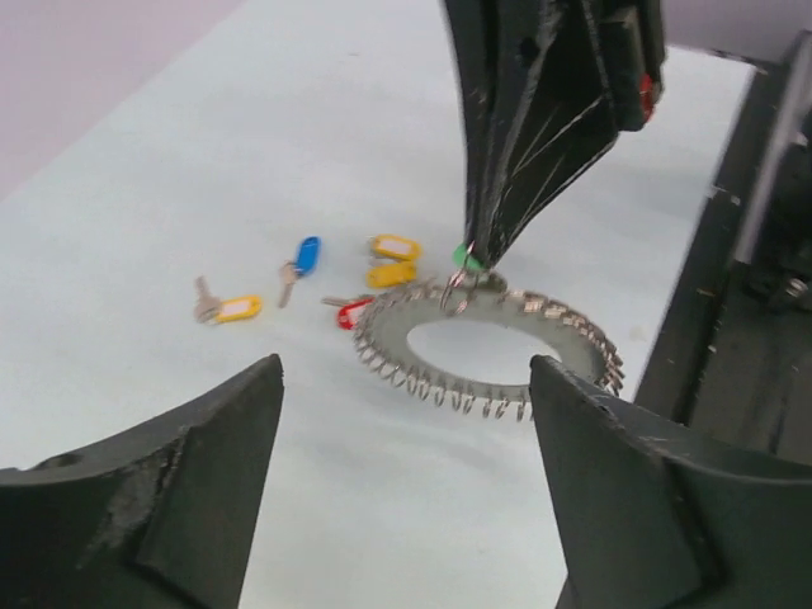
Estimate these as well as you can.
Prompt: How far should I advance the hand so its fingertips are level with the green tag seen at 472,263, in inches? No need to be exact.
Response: 3 inches

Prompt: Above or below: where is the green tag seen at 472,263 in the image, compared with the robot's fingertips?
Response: above

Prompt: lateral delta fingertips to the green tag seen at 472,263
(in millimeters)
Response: right: 29 millimeters

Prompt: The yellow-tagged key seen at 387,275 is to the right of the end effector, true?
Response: no

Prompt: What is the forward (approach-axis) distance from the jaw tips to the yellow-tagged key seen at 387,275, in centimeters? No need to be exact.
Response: 24 centimeters

